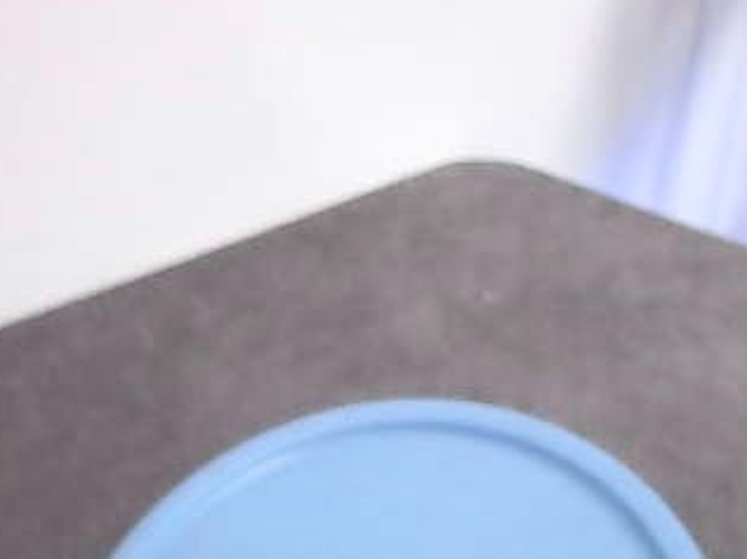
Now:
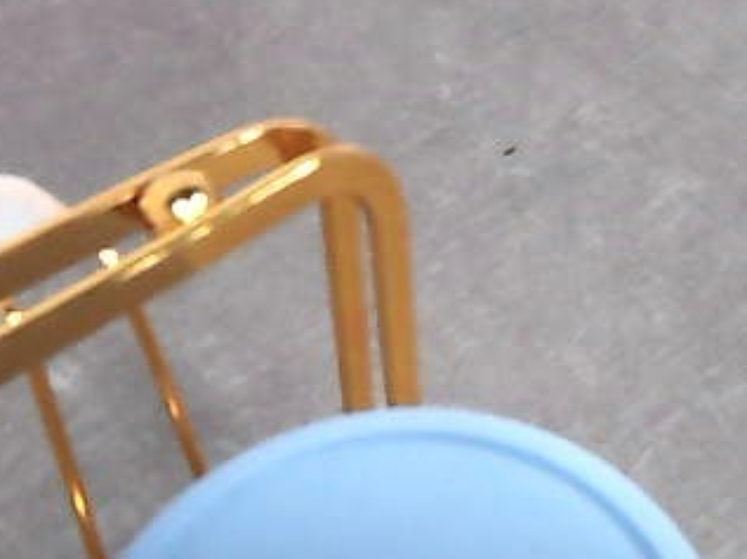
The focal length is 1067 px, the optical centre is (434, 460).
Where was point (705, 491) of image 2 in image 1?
out of view
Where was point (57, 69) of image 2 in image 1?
[22, 444]
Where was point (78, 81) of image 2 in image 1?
[42, 455]
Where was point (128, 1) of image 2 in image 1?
[81, 383]
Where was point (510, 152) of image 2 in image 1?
hidden
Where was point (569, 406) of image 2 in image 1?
out of view
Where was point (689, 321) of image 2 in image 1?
out of view
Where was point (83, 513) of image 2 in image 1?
out of view
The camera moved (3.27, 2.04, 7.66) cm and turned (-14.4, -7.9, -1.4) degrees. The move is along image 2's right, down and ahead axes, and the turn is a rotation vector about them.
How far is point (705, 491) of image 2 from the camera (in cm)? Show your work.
In image 1: out of view, so can't triangulate
Estimated depth ~ 30.9 cm
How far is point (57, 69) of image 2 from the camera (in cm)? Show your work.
In image 1: (22, 444)
Lens distortion: small
Without the rotation = (22, 444) rotated by (14.4, 7.9, 1.4) degrees = (176, 167)
Disparity in x = 176 - 57 = 119 px
Pixels from centre = 176 - 434 = -258 px
Depth = (focal length * move right - pixels from centre * move ahead) / disparity = (1067 * 3.27 - (-258) * 7.66) / 119 = (3489.09 - (-1976.28)) / 119 = 5465.37 / 119 = 45.9 cm
